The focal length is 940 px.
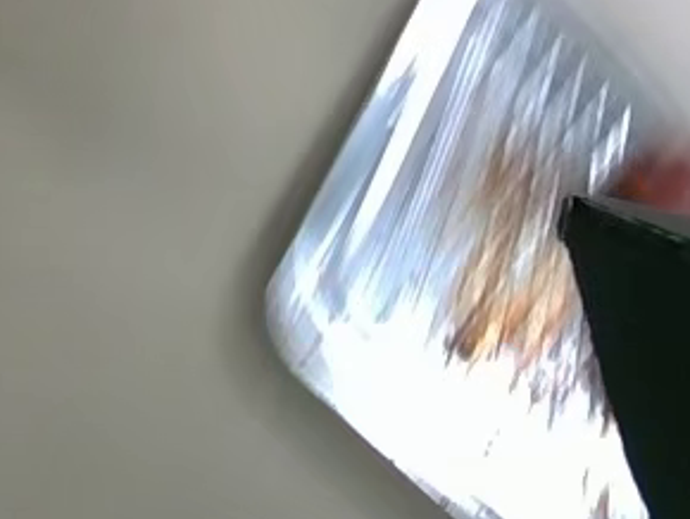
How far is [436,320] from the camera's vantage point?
0.758 feet

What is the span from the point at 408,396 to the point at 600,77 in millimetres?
193

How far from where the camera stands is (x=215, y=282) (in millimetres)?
190

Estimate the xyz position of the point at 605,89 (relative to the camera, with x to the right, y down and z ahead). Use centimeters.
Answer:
(9.3, -6.3, 35.6)

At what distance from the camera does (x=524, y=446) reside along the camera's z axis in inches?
9.09

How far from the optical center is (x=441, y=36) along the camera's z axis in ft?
0.984

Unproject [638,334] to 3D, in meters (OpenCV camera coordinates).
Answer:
(0.026, 0.007, 0.093)

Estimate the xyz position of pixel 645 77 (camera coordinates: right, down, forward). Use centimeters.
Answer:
(11.6, -7.2, 38.6)

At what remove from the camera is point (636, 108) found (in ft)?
1.197

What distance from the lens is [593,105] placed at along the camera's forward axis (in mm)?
342

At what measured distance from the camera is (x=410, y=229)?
241 mm

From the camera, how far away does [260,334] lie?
0.192 m

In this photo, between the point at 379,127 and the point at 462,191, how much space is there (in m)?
0.029

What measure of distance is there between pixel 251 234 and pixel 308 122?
45 millimetres

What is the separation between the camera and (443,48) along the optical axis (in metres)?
0.296
